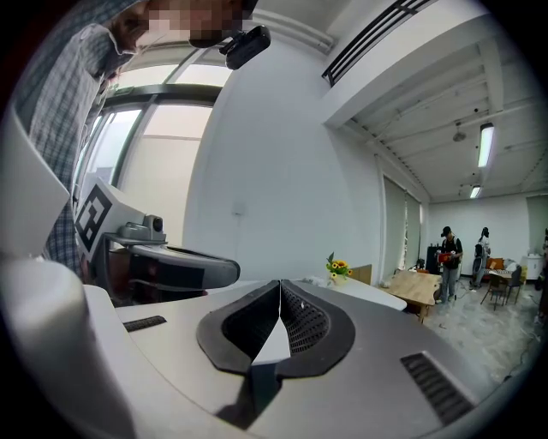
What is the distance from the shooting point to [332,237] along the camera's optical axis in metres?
1.197

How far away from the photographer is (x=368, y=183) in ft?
4.923

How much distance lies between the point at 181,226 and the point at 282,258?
96.1 cm

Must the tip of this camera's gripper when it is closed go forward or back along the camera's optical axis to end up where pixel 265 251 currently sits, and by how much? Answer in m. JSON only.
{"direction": "forward", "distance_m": 0.861}

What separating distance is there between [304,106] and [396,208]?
8.573ft

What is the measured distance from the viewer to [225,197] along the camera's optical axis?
35.27 inches

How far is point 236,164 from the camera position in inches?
36.91

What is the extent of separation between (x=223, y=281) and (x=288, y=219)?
950 millimetres

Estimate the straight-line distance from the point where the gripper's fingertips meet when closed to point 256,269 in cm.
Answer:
90.0

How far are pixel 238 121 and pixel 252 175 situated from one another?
1.760ft

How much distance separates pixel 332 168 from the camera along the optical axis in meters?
1.264

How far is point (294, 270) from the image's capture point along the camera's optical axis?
1.033 m

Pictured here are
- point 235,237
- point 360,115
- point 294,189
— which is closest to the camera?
point 235,237

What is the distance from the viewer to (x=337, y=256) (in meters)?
1.208

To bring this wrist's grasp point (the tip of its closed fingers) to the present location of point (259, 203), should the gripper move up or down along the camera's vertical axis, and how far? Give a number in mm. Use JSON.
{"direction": "up", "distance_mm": 166}

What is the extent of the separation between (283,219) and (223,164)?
645 mm

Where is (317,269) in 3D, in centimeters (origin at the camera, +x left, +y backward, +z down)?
(-36.1, -111.1, 46.8)

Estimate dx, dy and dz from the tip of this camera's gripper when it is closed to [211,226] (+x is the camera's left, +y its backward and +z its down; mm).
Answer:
(459, -741, 6)

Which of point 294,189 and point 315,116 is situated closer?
point 294,189

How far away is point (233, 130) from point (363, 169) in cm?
160.9

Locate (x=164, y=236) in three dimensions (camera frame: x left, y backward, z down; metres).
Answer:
(0.152, -0.141, 0.024)

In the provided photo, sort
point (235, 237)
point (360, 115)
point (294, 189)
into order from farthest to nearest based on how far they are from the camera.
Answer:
1. point (360, 115)
2. point (294, 189)
3. point (235, 237)

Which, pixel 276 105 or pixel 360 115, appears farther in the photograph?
pixel 360 115

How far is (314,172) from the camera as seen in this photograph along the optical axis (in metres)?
1.175

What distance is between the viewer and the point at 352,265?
4.218ft

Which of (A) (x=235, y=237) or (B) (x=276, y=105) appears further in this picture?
(B) (x=276, y=105)

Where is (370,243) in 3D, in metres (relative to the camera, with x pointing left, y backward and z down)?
(-1.186, -1.440, 0.316)
